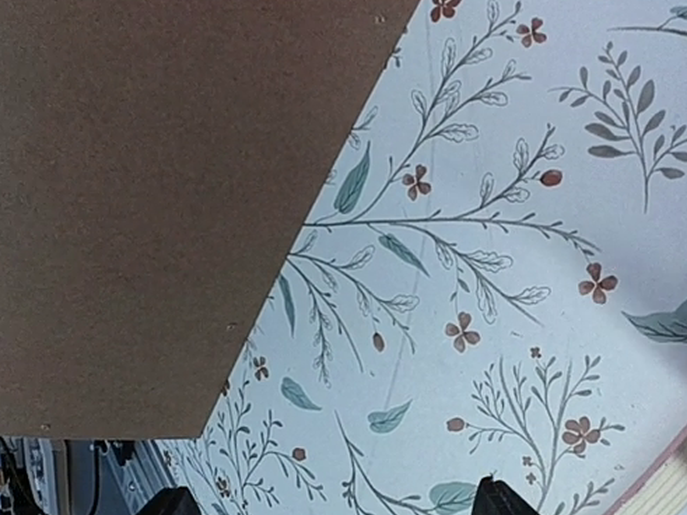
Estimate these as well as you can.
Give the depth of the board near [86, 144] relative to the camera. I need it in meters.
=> 0.157 m
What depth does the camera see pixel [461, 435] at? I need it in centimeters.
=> 16.9 cm
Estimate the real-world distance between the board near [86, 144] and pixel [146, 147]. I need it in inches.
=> 0.9 in
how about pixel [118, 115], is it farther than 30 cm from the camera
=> no
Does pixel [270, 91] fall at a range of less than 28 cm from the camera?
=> yes
